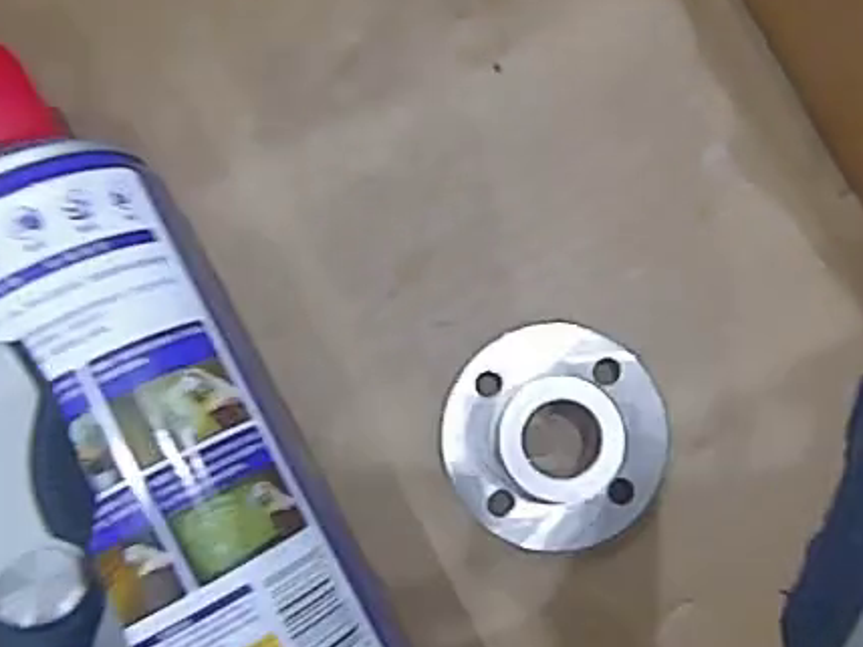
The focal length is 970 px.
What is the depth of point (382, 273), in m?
0.250
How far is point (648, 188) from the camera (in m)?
0.249
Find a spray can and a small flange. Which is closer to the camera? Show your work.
Spray can: at (41, 250), depth: about 19.0 cm
Small flange: at (553, 432), depth: about 24.6 cm
Compare the depths: 19.0 < 24.6
Closer: spray can
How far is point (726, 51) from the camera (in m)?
0.251
